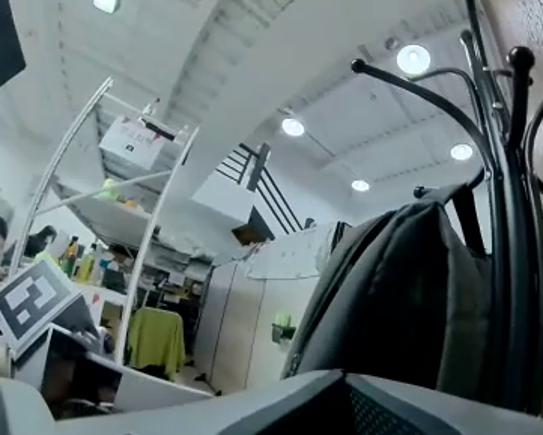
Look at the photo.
The distance between the camera and the surface at x=181, y=336 comes out to 249 centimeters.
Looking through the camera, the surface at x=276, y=76 is about 145 centimeters away.
Measured from the camera, the surface at x=218, y=219 is 416 centimeters away.
The estimated distance from the surface at x=218, y=219 to the surface at x=232, y=375 is 265 centimeters.
The surface at x=273, y=83 and the surface at x=151, y=223 differ in depth, and the closer of them is the surface at x=151, y=223.
